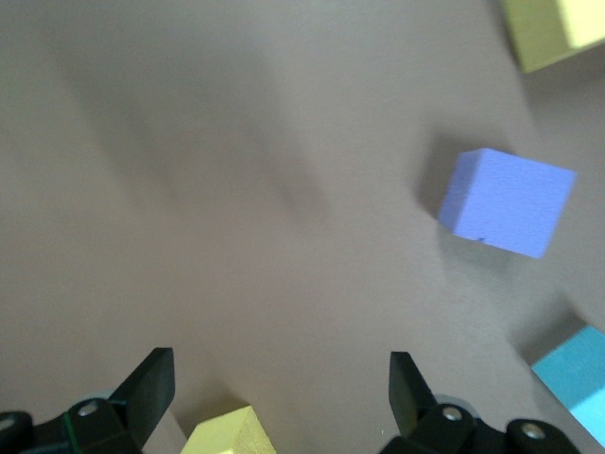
If you covered the right half of this photo with your hand, would most of the light blue block seen at [505, 200] still be visible?
Answer:
No.
Which way does the yellow block seen at [236, 432] slide in the picture if it's pulled toward the light blue block seen at [505, 200], left or right?
Answer:
Right.
Cutting a strip off one side of this photo to lose the yellow block seen at [236, 432] but keep the matte yellow foam cube seen at [551, 30], which side should I cut, left or right?
Answer:
Left.
If the picture were flipped upside down, would the yellow block seen at [236, 432] be above the light blue block seen at [505, 200]?
Answer:
Yes.
If a waterline drawn on the image rose steadily from its bottom edge, which of the matte yellow foam cube seen at [551, 30] or the yellow block seen at [236, 432] would it reach first?
Answer:
The yellow block.
Which direction, right or left, would the matte yellow foam cube seen at [551, 30] travel in this view if relocated farther from the gripper on the same side?
Answer:
Right.
